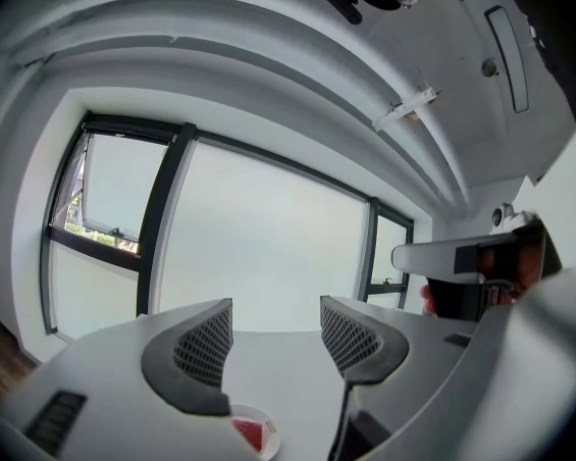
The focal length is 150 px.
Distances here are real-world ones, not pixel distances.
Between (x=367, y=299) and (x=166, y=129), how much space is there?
203.8 centimetres

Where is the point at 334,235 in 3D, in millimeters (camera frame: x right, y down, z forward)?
(384, 39, 1243)

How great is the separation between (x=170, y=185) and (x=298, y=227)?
2.786ft

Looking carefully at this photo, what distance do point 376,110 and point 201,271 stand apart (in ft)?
4.50

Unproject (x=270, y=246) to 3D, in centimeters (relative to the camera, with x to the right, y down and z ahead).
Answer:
(-11.4, 10.5, 100.9)

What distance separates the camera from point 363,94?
586 mm

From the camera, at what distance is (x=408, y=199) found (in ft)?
4.01

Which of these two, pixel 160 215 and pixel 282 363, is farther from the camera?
pixel 160 215

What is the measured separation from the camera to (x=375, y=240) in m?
1.35

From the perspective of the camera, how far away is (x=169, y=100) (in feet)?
1.66

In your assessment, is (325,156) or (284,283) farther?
(284,283)

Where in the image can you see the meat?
(248, 433)

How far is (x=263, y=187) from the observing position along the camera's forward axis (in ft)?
3.26

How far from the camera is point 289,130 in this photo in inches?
28.46

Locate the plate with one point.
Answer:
[269, 444]

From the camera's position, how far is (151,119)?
616mm

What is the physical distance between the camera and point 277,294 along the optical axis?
102.7cm

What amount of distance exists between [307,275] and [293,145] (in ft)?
2.95

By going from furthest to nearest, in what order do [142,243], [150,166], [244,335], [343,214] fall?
1. [343,214]
2. [150,166]
3. [142,243]
4. [244,335]
